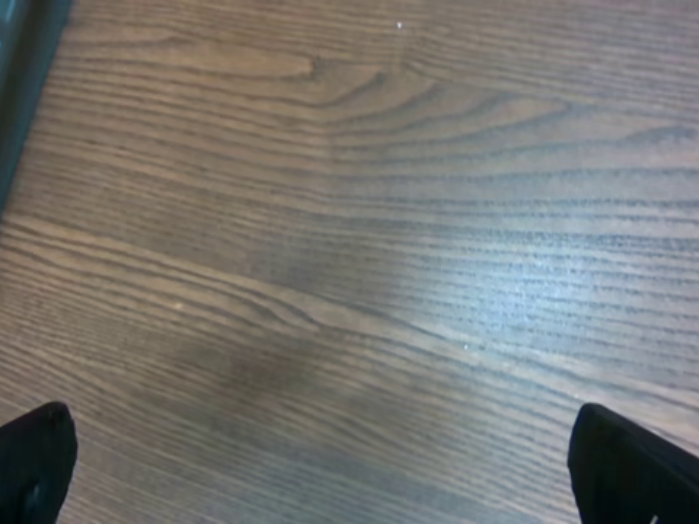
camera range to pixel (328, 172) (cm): 24.7
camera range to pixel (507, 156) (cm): 24.0
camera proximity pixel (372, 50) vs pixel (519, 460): pixel (519, 460)
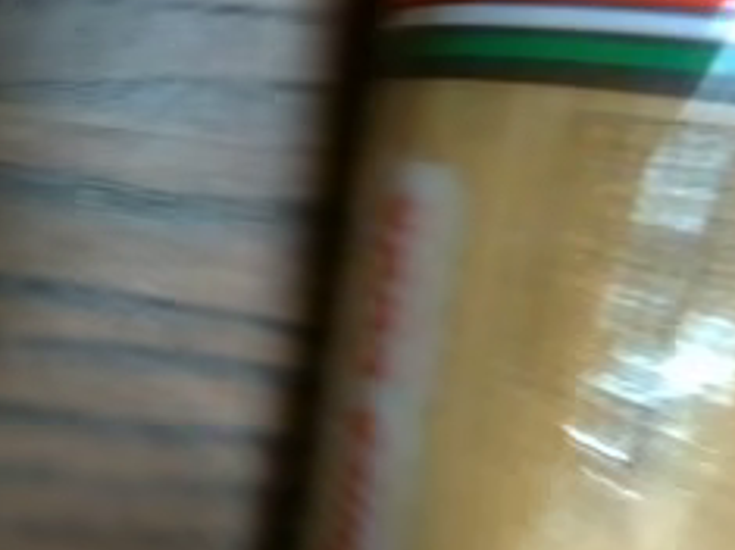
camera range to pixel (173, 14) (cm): 9.4
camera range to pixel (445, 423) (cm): 8.5
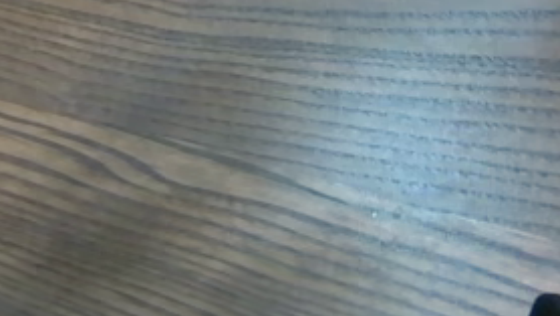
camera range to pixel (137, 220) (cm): 23.5
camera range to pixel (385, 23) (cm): 23.9
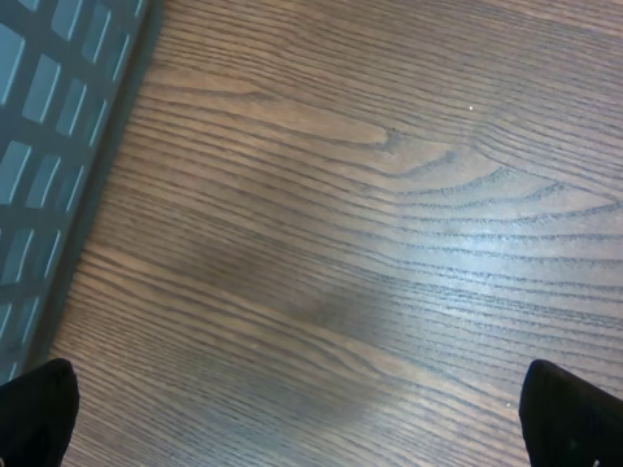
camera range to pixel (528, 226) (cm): 24.5
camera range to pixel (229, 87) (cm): 26.1
